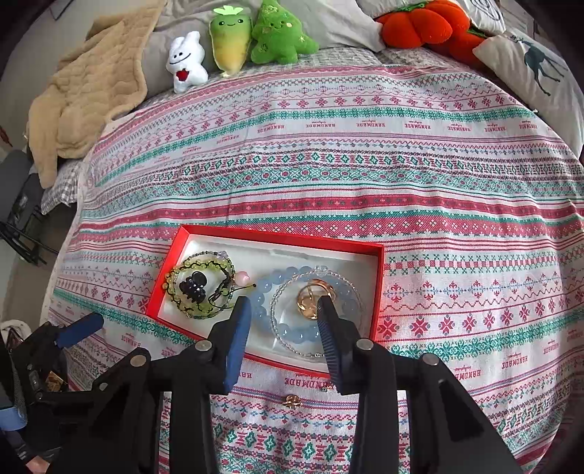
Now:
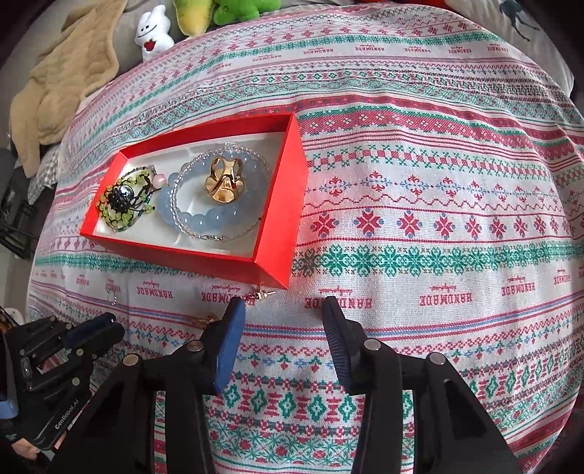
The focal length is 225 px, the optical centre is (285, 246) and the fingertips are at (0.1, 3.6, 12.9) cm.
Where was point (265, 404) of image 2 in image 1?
[335, 454]
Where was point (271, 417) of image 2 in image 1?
[339, 462]
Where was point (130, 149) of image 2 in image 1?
[195, 227]
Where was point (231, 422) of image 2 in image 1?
[308, 469]
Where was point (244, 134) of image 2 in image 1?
[331, 249]
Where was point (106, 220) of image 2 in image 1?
[179, 306]
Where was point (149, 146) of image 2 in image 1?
[219, 231]
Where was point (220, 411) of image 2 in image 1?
[299, 462]
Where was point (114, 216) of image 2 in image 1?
[189, 304]
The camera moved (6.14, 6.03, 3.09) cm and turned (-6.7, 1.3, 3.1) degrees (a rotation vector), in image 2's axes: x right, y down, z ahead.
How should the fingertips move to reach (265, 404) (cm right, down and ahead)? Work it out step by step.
In image 1: (335, 454)
Lens distortion: too large to triangulate
Depth by eye ≈ 11.6 cm
Right of the camera ≈ -1.3 cm
Down from the camera ≈ 10.0 cm
Offset = (right, down, depth) − fingertips = (-1.3, 10.0, 11.6) − (0.1, 3.6, 12.9) = (-1.4, 6.4, -1.3) cm
If I closed now, would that point be between the fingertips? no
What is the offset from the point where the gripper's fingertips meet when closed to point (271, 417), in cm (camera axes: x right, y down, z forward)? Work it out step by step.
In image 1: (339, 462)
Lens distortion: too large to triangulate
Depth by eye ≈ 11.0 cm
Right of the camera ≈ -0.9 cm
Down from the camera ≈ 10.7 cm
Offset = (right, down, depth) − fingertips = (-0.9, 10.7, 11.0) − (0.1, 3.6, 12.9) = (-1.0, 7.1, -1.9) cm
If I closed now, would that point be between the fingertips? no
